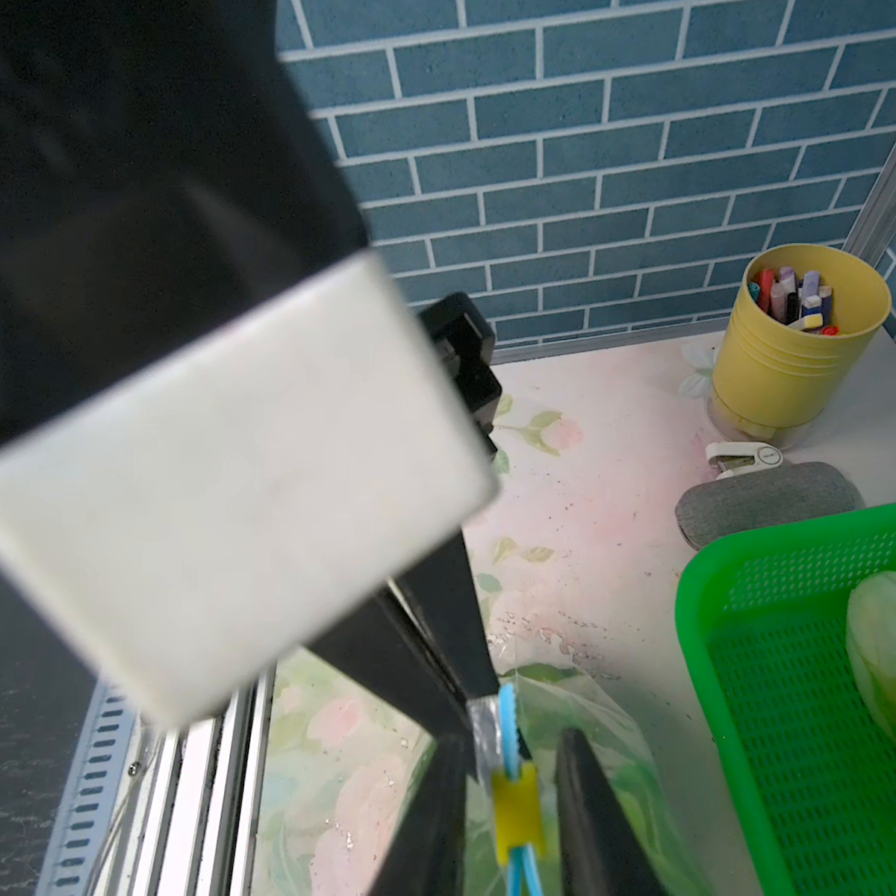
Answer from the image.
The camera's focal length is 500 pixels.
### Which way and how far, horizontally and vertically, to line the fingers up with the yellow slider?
3 mm right, 2 mm down

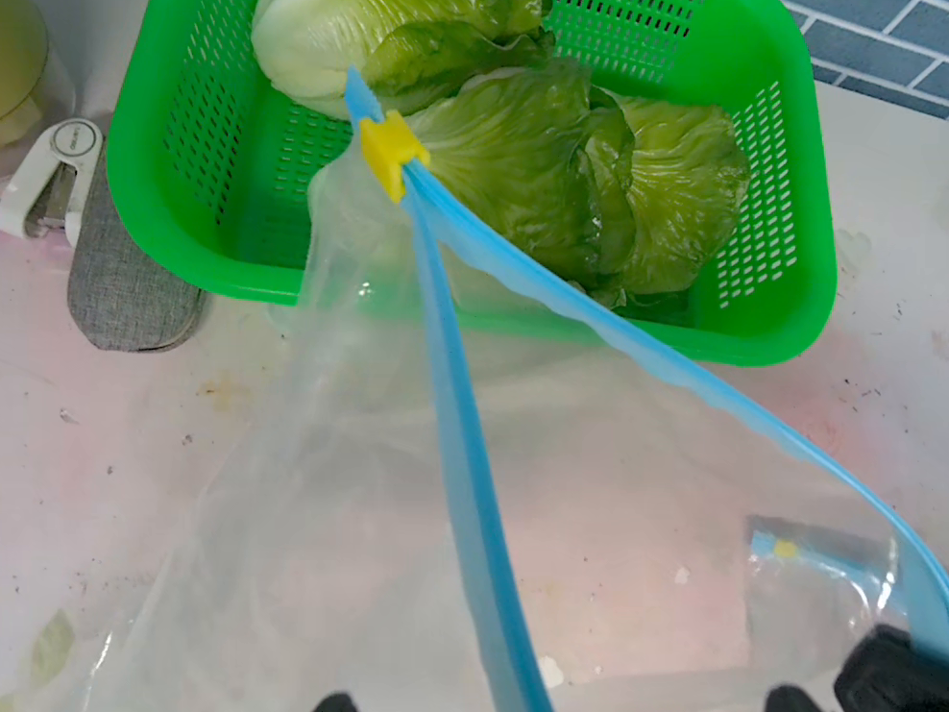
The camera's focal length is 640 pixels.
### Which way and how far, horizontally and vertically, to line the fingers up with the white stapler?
272 mm left, 2 mm up

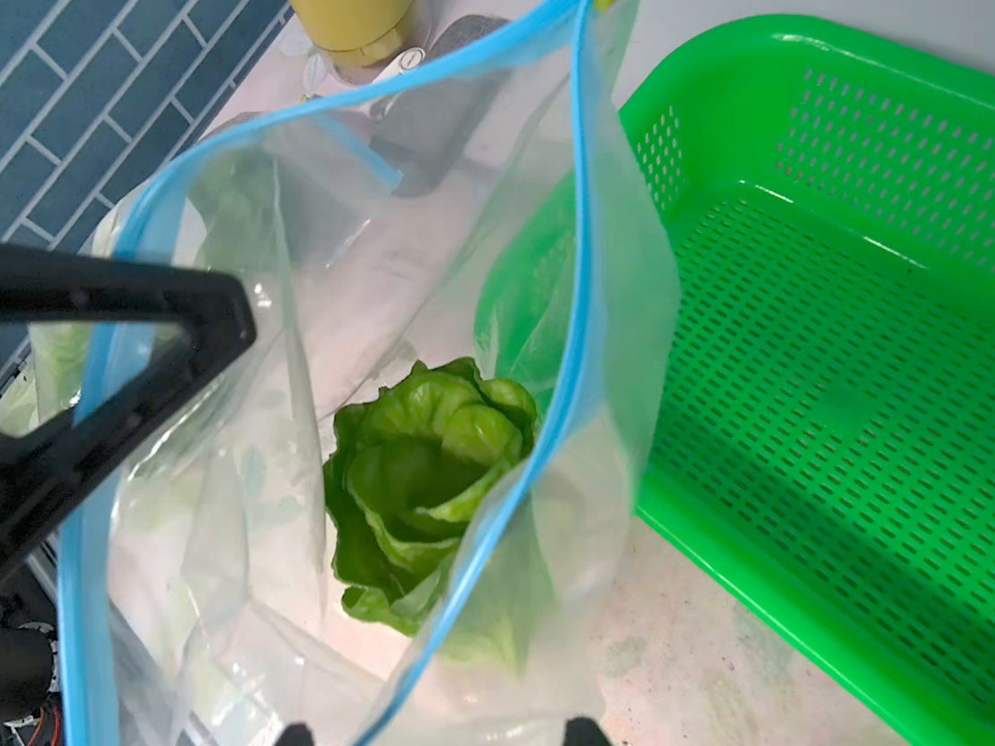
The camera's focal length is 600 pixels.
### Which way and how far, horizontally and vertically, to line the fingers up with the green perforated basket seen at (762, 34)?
190 mm right, 110 mm up

